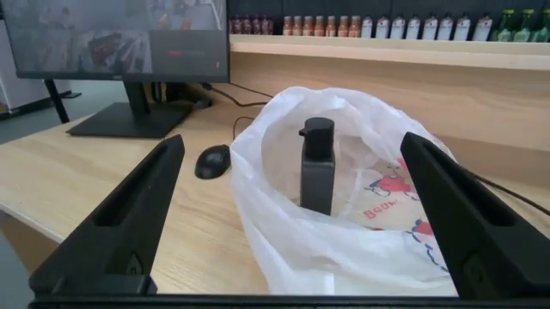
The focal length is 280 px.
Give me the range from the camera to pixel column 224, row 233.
Its depth is about 35.0 centimeters.
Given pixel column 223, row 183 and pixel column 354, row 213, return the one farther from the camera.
That's pixel column 223, row 183.
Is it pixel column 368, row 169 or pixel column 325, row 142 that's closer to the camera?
Going with pixel column 325, row 142.
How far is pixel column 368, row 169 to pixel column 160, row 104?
Estimated: 54.0 centimeters.
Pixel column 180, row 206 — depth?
I'd estimate 39.7 centimeters.
